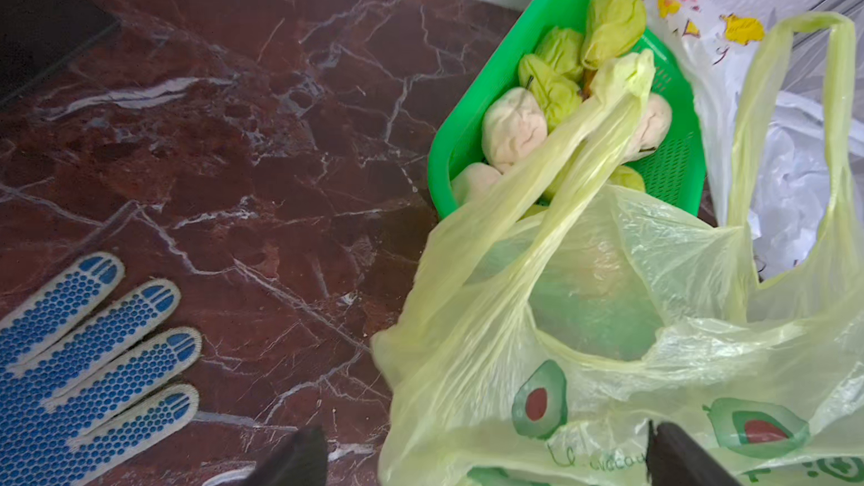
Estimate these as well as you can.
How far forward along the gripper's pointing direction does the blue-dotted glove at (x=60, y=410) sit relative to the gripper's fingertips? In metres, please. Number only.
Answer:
0.099
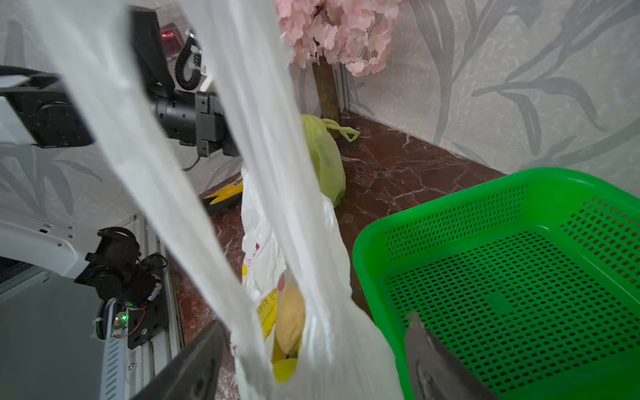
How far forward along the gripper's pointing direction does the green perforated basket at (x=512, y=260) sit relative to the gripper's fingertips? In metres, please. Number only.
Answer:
0.227
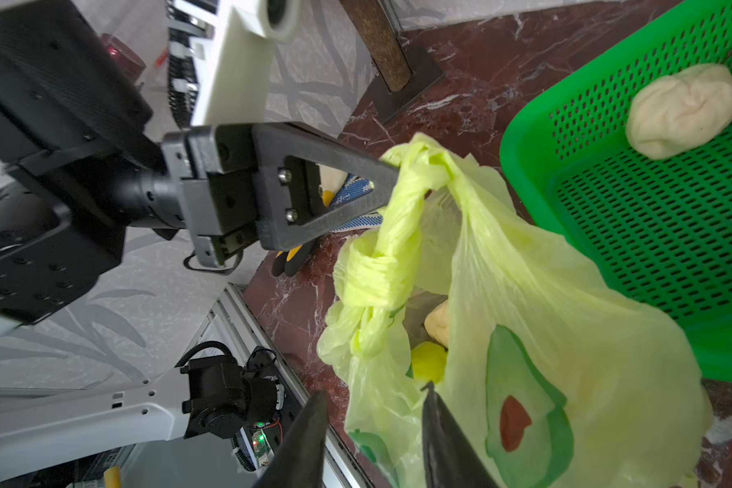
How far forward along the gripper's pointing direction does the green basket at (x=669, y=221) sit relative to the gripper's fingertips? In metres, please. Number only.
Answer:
0.192
